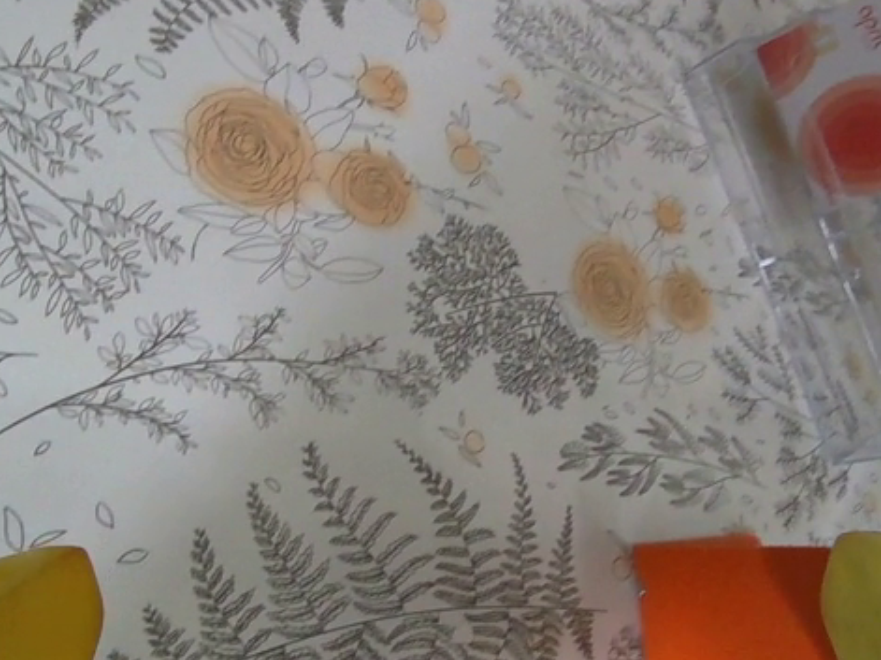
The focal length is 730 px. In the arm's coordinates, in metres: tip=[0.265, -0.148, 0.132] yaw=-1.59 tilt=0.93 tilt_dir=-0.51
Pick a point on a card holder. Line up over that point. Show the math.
Card holder: at (730, 647)
Spot straight below the gripper: (217, 572)
Gap right in the image ~ 0.151 m
Gap up in the image ~ -0.025 m
Image right, in the arm's axes = (cos(yaw), sin(yaw)) = (cos(-1.59), sin(-1.59)) = (-0.019, -1.000)
Image up, in the arm's axes = (-sin(yaw), cos(yaw)) = (1.000, -0.019)
Move = gap right * image right + gap up * image up = 0.151 * (-0.019, -1.000) + (-0.025) * (1.000, -0.019) = (-0.028, -0.151) m
New position = tip + move = (0.265, -0.148) + (-0.028, -0.151) = (0.237, -0.299) m
Distance to move = sqrt((-0.028)**2 + (-0.151)**2) = 0.154 m
Lined up already (within 0.02 m)? 0.154 >= 0.02, so no
